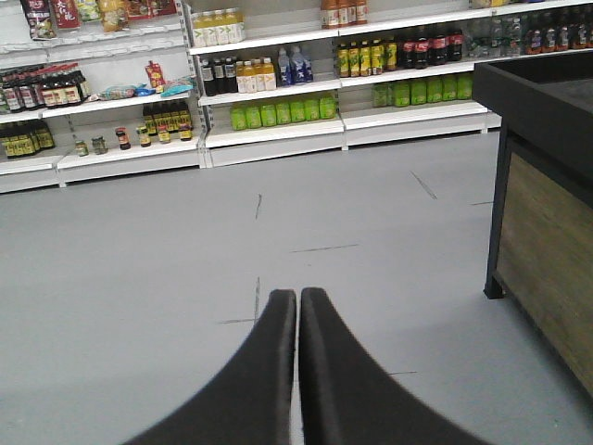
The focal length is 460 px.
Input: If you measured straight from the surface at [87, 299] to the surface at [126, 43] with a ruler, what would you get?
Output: Somewhere around 1878 mm.
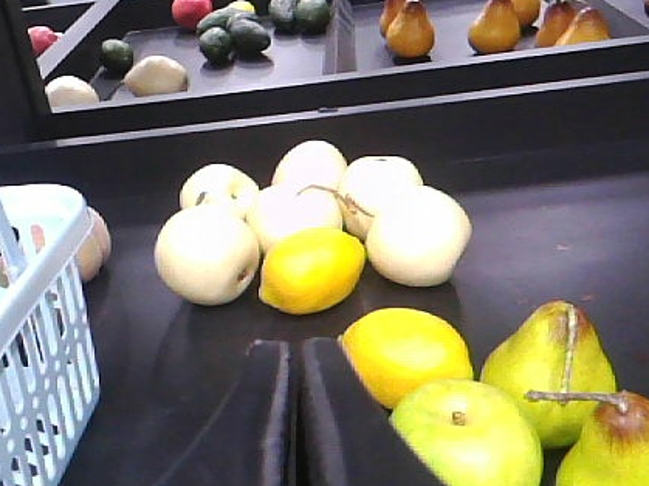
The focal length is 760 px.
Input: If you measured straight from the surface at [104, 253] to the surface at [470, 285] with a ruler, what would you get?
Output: Somewhere around 330 mm.
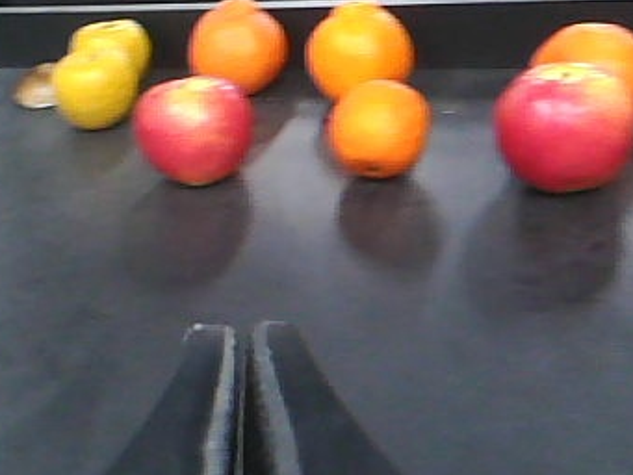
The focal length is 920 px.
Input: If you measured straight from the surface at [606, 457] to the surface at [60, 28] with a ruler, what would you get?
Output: Somewhere around 792 mm.
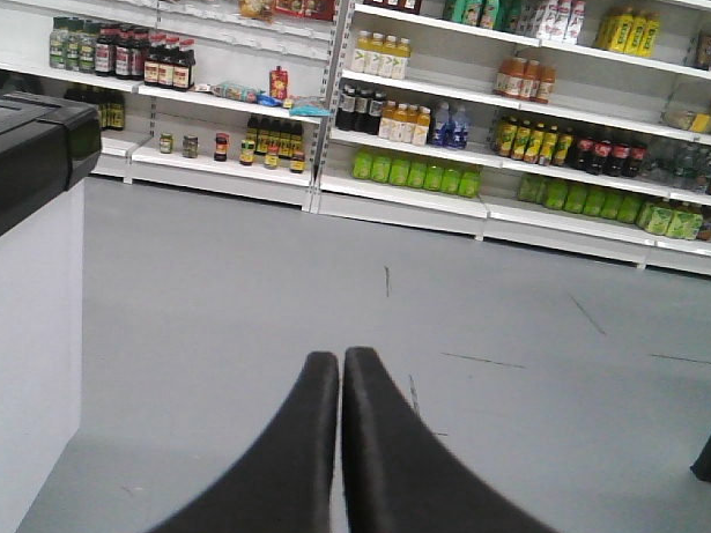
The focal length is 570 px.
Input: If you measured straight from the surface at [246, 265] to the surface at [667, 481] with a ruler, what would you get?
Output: Somewhere around 1592 mm.
